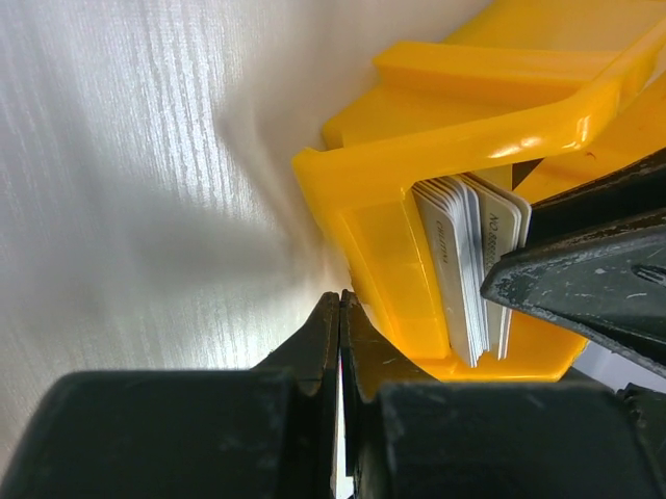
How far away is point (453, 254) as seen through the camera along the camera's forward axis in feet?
0.380

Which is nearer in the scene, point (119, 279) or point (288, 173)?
point (119, 279)

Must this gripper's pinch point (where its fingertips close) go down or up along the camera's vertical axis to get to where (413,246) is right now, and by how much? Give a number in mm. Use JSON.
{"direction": "up", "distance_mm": 20}

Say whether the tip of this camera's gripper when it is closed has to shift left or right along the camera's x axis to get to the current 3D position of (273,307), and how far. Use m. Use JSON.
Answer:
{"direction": "left", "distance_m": 0.026}

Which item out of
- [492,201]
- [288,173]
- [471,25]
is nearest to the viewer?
[492,201]

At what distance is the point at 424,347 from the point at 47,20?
14.4 centimetres

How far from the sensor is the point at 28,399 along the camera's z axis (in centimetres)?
10.9

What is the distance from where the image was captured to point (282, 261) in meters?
0.148

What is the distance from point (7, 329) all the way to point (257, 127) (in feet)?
0.272

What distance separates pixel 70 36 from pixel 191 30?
0.026m

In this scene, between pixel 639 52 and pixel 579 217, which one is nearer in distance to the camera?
pixel 639 52

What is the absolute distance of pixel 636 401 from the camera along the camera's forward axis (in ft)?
1.151

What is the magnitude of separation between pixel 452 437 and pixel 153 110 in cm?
10.1

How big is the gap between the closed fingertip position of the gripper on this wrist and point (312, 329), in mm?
45

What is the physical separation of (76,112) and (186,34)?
0.032m

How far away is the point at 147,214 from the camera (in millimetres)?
110

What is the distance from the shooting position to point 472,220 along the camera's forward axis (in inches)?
4.44

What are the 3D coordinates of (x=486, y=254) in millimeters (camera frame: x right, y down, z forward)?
(44, 1, 119)

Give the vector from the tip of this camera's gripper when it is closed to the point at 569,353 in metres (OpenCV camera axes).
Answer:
(0.092, 0.023, 0.013)

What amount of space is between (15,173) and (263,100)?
63 millimetres

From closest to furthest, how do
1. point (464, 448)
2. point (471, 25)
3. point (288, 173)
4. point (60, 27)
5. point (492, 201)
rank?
point (464, 448), point (60, 27), point (492, 201), point (288, 173), point (471, 25)

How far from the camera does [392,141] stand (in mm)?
96

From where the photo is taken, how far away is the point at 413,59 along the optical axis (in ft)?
0.412

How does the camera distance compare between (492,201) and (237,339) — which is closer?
(492,201)

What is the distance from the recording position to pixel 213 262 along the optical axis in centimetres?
12.9

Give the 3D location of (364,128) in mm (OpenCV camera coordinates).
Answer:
(8, -36, 121)

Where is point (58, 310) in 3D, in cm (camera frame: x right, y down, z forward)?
(-7.3, 1.6, 10.5)
